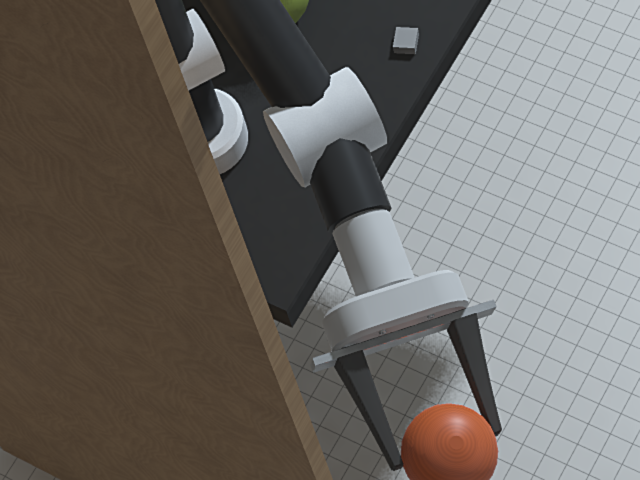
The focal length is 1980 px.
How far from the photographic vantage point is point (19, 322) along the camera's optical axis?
1.980 meters

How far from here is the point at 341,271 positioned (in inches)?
102.69

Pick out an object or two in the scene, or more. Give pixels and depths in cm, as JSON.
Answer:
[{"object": "block", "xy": [406, 40], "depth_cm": 179.2}]

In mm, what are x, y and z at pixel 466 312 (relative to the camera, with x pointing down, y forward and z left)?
(48, 1314, -97)

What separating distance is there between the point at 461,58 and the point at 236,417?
3.313ft

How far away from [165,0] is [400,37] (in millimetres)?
298

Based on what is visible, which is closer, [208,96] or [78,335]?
[208,96]

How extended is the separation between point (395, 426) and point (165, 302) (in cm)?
86.3

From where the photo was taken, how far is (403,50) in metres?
1.793

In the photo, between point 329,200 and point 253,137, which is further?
point 253,137

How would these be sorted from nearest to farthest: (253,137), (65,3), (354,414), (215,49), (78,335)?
1. (65,3)
2. (215,49)
3. (253,137)
4. (78,335)
5. (354,414)

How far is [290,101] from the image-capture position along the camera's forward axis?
1.331m

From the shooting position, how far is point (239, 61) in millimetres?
1819

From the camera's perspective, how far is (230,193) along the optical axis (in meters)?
1.753

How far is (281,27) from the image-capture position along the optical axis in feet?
4.356

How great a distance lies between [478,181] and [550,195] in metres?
0.098

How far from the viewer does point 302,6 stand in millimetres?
1792

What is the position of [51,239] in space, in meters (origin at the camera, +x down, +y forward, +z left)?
(0.000, 1.696, 0.230)
